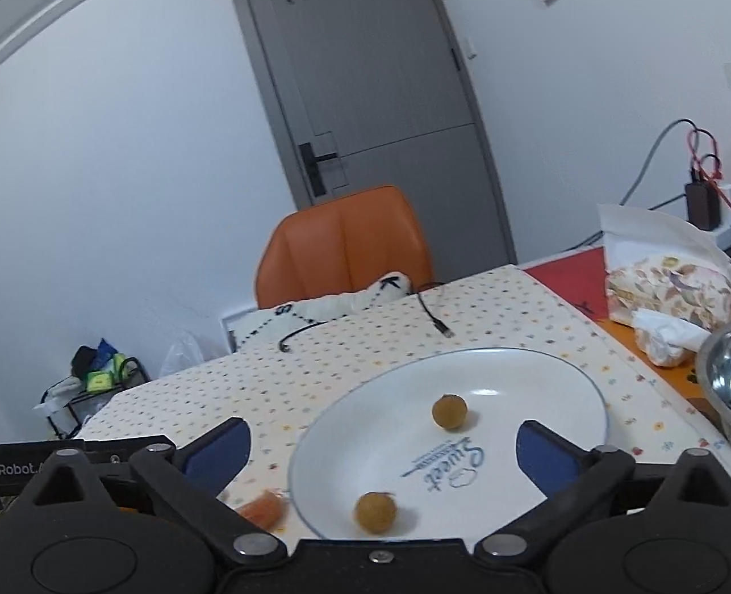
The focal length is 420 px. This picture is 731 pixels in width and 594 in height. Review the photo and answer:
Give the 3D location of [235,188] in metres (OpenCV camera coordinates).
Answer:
(-0.564, -0.475, 1.751)

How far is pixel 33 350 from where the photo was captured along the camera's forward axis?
183.4cm

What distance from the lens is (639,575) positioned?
0.130 ft

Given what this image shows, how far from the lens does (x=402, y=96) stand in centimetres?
169.0

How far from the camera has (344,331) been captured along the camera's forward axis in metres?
0.593

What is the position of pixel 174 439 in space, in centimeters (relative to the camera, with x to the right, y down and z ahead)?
(-22.1, 16.0, 43.1)

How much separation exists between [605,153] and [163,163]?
1.719 metres

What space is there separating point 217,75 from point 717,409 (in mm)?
1971

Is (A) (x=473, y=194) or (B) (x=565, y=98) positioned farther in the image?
(A) (x=473, y=194)

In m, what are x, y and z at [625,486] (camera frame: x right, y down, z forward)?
(0.055, 0.040, 0.071)

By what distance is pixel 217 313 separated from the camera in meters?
1.880

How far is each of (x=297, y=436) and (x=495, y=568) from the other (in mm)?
341

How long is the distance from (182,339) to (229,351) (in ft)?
0.802

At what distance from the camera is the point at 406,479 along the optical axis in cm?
26.7

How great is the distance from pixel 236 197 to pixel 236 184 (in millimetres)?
60

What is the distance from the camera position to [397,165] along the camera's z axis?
176.9 cm

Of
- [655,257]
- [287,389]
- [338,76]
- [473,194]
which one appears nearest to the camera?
[655,257]

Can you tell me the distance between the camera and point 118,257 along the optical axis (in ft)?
5.815

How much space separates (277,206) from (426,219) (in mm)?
654

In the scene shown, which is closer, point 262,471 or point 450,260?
point 262,471

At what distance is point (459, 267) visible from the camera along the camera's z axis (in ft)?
6.266

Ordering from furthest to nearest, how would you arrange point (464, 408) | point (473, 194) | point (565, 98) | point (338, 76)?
point (473, 194) → point (338, 76) → point (565, 98) → point (464, 408)

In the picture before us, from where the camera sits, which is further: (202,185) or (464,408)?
(202,185)
